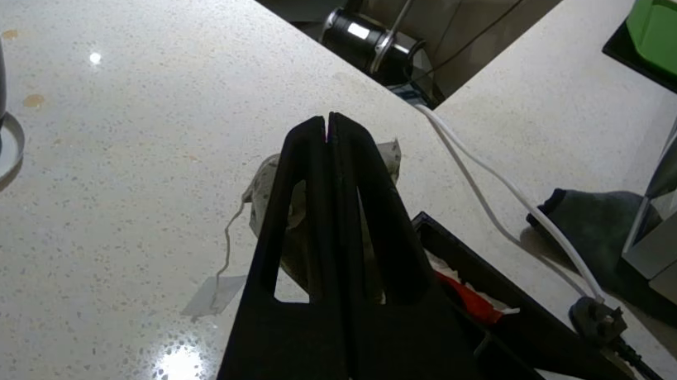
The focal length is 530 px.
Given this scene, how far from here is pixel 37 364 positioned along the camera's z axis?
0.322m

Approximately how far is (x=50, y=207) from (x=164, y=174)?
9.5 cm

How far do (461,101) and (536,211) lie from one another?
0.202 meters

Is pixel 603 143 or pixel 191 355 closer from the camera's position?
pixel 191 355

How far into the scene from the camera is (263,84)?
1.849 ft

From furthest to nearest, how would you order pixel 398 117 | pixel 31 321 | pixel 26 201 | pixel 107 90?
pixel 398 117 > pixel 107 90 > pixel 26 201 > pixel 31 321

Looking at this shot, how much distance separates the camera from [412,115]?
1.997ft

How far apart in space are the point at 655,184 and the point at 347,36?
1013mm

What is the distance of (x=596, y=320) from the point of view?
1.505 ft

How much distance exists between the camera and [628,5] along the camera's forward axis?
39.16 inches

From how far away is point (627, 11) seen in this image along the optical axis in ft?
3.199

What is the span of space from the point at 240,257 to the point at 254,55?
0.269m

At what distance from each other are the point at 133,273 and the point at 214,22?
0.350 metres

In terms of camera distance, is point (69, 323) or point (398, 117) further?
point (398, 117)

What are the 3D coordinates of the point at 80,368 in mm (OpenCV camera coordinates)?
(-164, 113, 330)

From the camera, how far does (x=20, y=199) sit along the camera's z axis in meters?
0.390

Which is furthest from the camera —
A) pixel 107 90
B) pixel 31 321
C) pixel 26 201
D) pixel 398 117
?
pixel 398 117

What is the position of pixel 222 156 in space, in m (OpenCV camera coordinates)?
(-0.108, -0.031, 0.481)

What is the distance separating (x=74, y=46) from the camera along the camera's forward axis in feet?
1.697

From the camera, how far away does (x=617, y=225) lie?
0.524 m

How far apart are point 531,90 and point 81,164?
0.553 m

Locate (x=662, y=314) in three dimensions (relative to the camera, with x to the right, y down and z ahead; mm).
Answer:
(277, 106, 498)

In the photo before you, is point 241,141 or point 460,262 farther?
point 241,141
